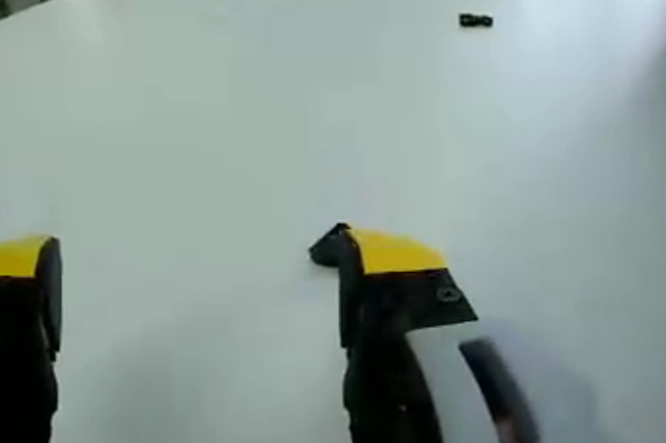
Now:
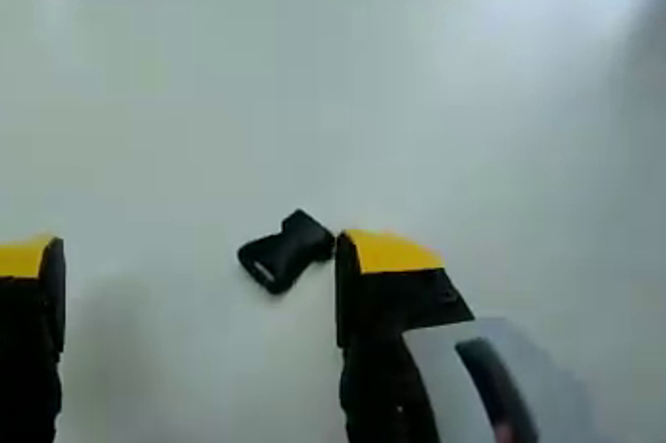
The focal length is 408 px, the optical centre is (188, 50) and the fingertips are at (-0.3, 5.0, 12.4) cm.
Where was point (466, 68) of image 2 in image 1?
[497, 94]
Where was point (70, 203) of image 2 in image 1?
[116, 216]
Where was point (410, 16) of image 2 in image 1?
[444, 45]
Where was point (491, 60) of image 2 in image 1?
[519, 86]
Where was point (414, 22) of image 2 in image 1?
[447, 51]
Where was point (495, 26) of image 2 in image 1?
[526, 54]
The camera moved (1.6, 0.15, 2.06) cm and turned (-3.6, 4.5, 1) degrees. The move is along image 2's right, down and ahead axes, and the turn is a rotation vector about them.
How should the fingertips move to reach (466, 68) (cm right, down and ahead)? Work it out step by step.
In image 1: (497, 94)
Lens distortion: too large to triangulate
Estimated depth ≈ 18.6 cm
Right of the camera ≈ 15.3 cm
Down from the camera ≈ 1.0 cm
Offset = (right, down, depth) - fingertips = (15.3, 1.0, 18.6) - (-0.3, 5.0, 12.4) = (15.6, -4.0, 6.2) cm
Would the fingertips close on that exact spot? no
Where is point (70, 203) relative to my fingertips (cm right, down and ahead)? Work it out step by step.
In image 1: (116, 216)
Lens distortion: too large to triangulate
Estimated depth ≈ 16.4 cm
Right of the camera ≈ -5.2 cm
Down from the camera ≈ 6.6 cm
Offset = (right, down, depth) - fingertips = (-5.2, 6.6, 16.4) - (-0.3, 5.0, 12.4) = (-4.9, 1.6, 4.0) cm
Would the fingertips close on that exact spot? no
